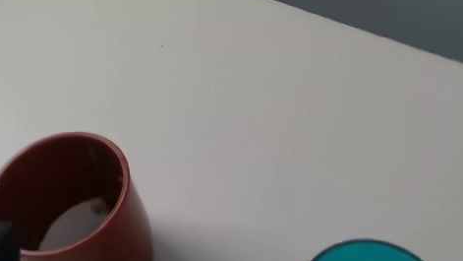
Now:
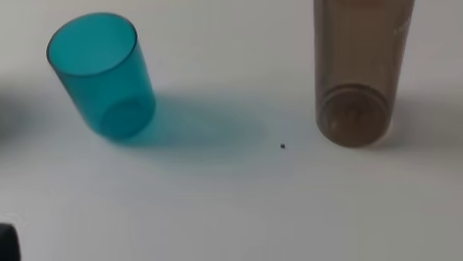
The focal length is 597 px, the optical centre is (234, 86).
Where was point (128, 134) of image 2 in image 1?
out of view
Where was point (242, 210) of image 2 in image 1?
out of view
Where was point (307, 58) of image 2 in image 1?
out of view
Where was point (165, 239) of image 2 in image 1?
out of view
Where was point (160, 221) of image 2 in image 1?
out of view
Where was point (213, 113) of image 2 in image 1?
out of view
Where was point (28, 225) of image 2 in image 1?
out of view
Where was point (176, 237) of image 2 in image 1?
out of view
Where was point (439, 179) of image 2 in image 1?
out of view
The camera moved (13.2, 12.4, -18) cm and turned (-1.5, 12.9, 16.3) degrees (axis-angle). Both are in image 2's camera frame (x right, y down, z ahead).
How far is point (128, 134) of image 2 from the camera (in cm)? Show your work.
Same point in image 1: out of view, so can't triangulate
Depth ~ 45.4 cm
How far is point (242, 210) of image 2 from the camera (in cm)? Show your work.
Same point in image 1: out of view, so can't triangulate
Depth ~ 40.8 cm
